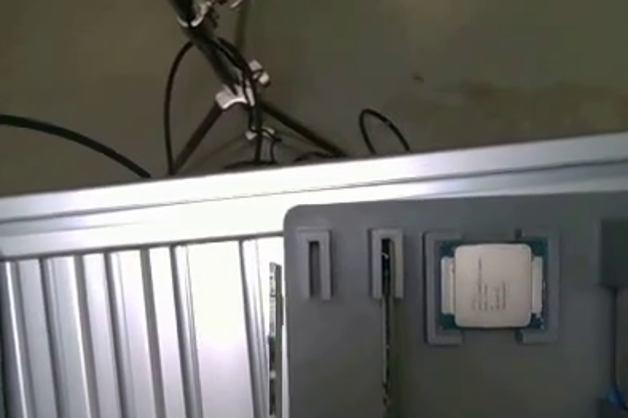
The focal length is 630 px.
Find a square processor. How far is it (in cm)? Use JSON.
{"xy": [491, 281], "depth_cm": 31.5}
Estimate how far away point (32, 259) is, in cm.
36.7
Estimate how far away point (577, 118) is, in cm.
113.5
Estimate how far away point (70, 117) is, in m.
1.249
